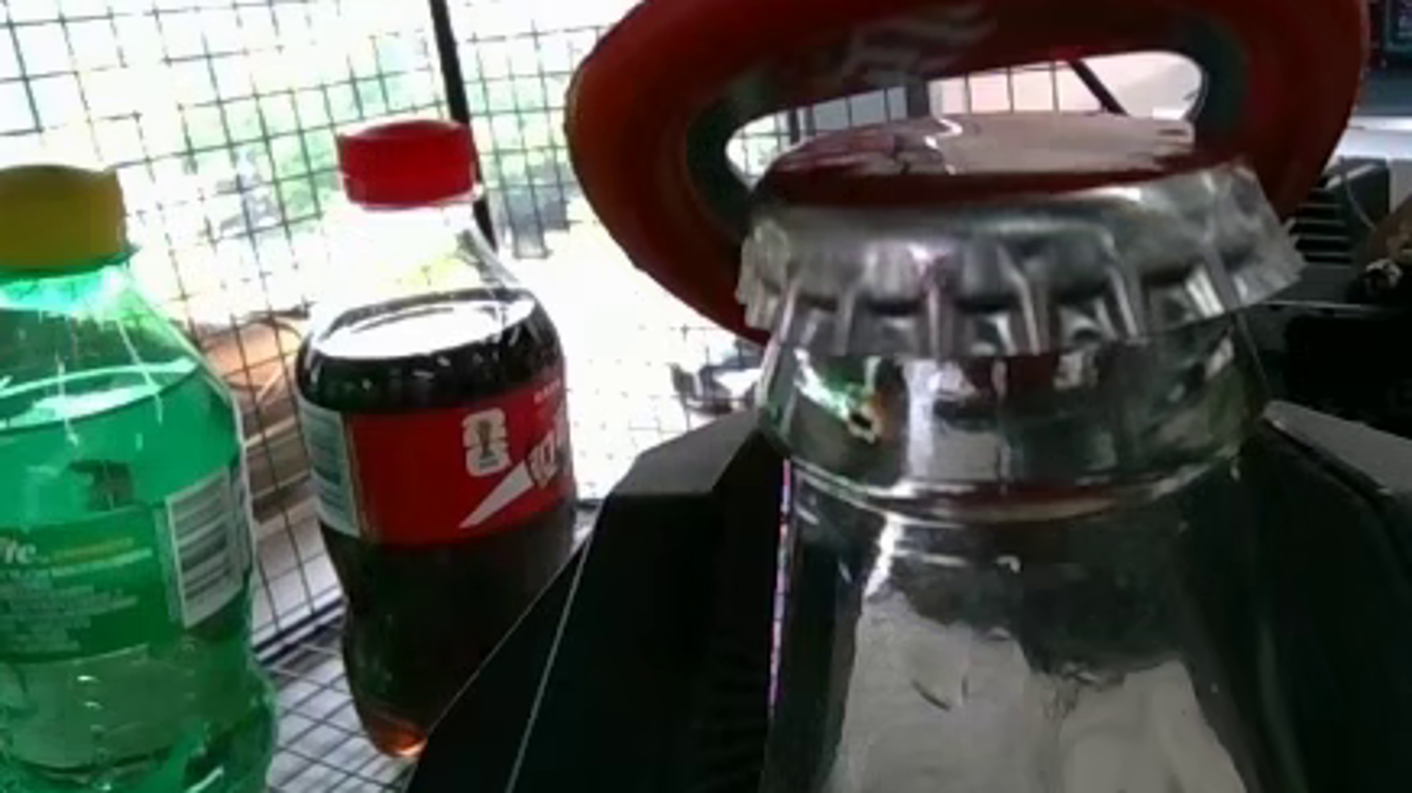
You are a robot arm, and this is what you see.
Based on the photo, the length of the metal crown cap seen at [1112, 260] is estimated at 4 centimetres.
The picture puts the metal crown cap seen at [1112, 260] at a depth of 7 centimetres.
